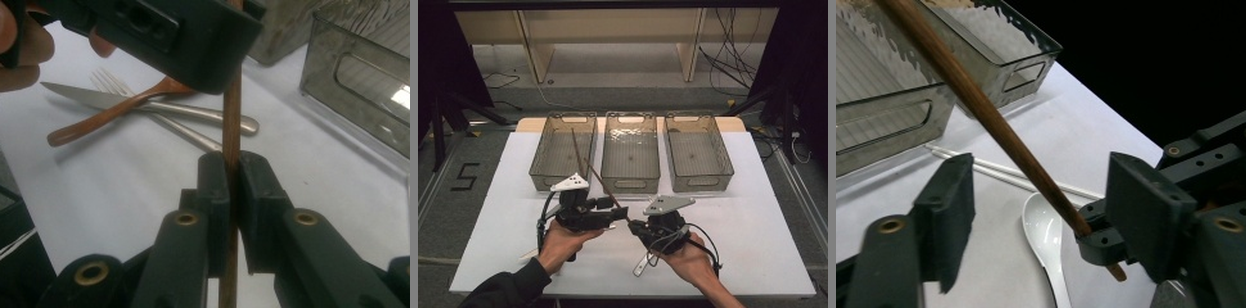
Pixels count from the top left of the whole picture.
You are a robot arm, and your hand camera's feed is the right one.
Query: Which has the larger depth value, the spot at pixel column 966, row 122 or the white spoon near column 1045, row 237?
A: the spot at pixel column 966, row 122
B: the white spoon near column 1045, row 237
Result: A
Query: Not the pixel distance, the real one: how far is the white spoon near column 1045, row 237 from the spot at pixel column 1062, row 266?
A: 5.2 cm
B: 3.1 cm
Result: B
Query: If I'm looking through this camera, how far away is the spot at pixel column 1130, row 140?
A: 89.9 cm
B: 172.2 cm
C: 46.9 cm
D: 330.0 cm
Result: C
